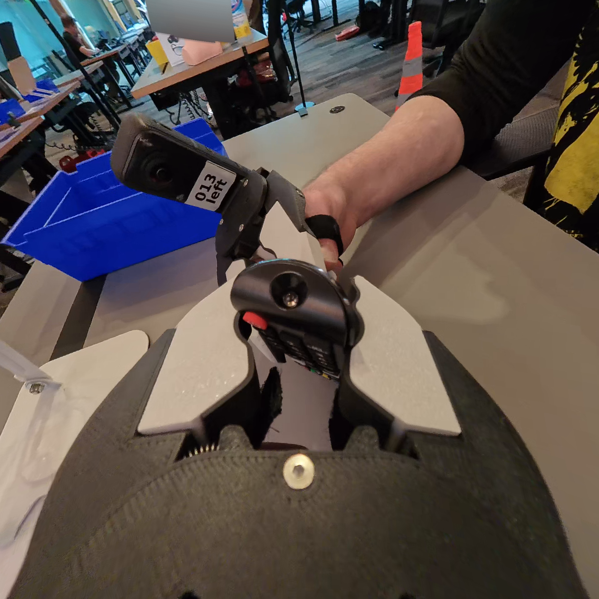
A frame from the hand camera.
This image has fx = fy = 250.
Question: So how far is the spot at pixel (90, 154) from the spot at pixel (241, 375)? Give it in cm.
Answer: 364.5

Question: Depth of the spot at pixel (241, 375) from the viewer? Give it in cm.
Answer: 7.3

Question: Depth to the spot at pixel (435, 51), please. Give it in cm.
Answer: 262.3

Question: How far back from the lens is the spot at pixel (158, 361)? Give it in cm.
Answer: 7.7

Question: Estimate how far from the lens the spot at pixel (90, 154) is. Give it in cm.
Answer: 259.6

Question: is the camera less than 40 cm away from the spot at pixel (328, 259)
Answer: Yes

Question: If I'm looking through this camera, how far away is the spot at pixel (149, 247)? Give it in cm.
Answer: 39.2

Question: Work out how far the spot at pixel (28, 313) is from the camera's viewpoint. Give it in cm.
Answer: 40.5

